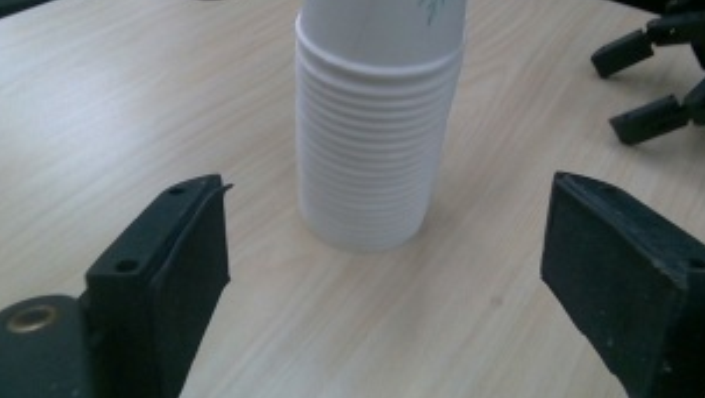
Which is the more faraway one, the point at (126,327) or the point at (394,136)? Looking at the point at (126,327) and the point at (394,136), the one further back is the point at (394,136).
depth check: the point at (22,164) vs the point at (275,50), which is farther Checking the point at (22,164) against the point at (275,50), the farther from the camera turns out to be the point at (275,50).
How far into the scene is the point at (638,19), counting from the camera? The estimated depth of the point at (638,19) from the camera is 48 cm.
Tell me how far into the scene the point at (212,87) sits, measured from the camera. In camera coordinates, the point at (212,87) has a depth of 36 cm.
